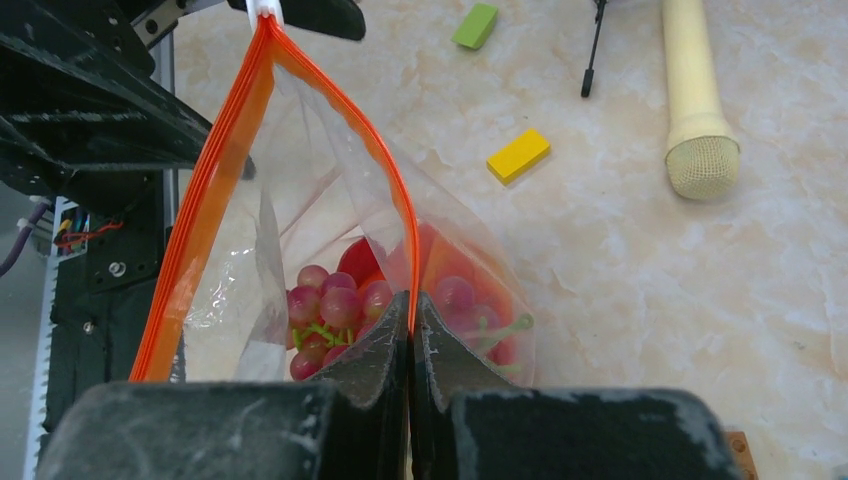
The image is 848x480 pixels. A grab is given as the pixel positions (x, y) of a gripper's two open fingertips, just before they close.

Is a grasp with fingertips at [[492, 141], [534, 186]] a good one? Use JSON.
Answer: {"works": true}

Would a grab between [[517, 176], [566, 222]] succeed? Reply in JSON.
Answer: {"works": false, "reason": "finger_hits_object"}

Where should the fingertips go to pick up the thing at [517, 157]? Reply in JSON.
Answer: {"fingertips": [[500, 142], [536, 177]]}

